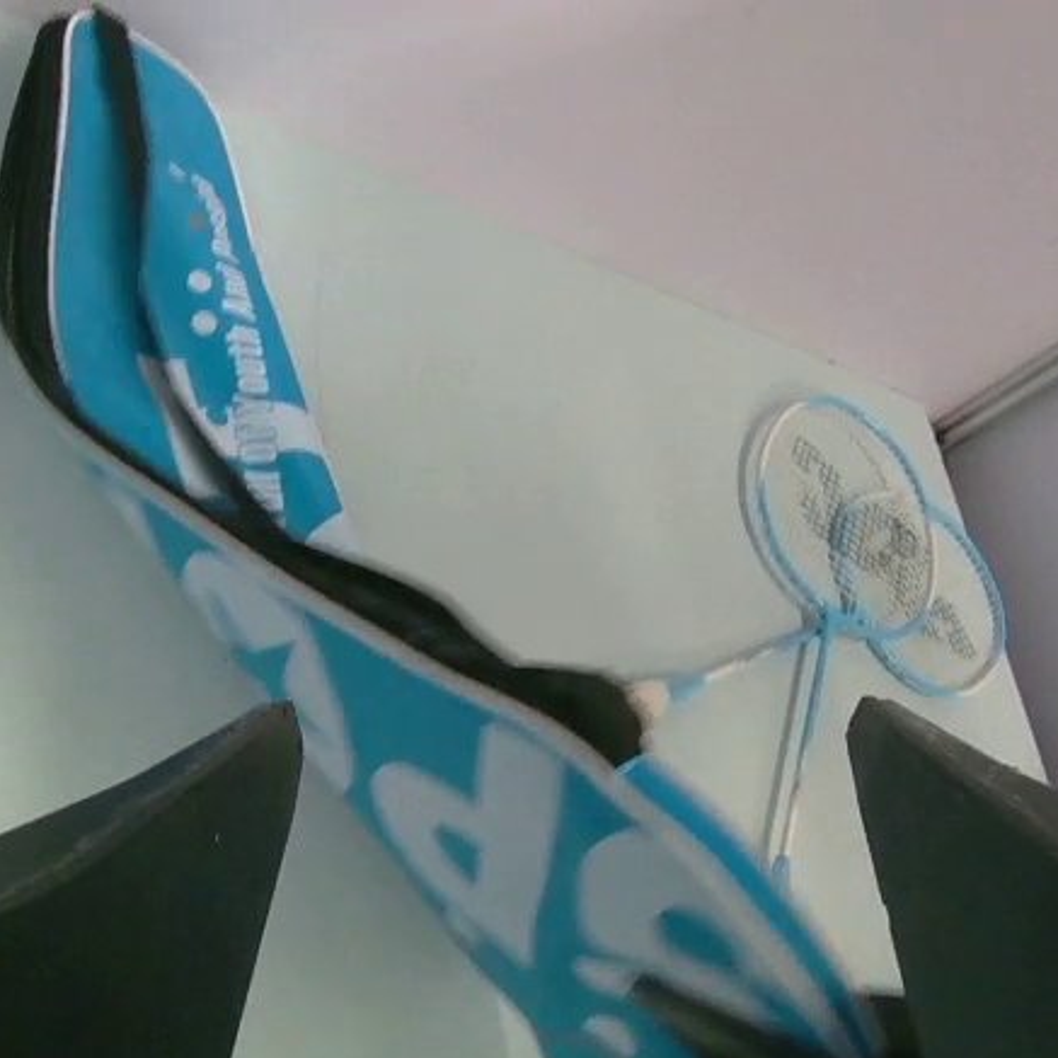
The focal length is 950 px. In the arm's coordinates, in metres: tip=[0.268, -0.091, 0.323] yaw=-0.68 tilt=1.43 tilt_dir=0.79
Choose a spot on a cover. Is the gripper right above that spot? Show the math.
Cover: at (456, 775)
Spot straight below the gripper: (141, 957)
Offset right in the image ≈ 0.056 m
Offset up in the image ≈ 0.042 m
Image right, in the arm's axes = (cos(yaw), sin(yaw)) = (cos(-0.68), sin(-0.68)) = (0.778, -0.629)
Image up, in the arm's axes = (-sin(yaw), cos(yaw)) = (0.629, 0.778)
Move = offset right * image right + offset up * image up = 0.056 * (0.778, -0.629) + 0.042 * (0.629, 0.778) = (0.070, -0.003) m
Goal = tip + move = (0.268, -0.091) + (0.070, -0.003) = (0.338, -0.094) m
Distance to move = sqrt(0.070^2 + (-0.003)^2) = 0.070 m
Lined up (within 0.02 m)? 0.070 >= 0.02, so no
